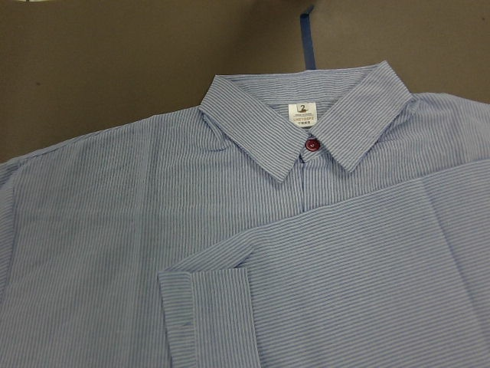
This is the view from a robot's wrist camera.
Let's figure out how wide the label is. Somewhere near 2.5 centimetres.
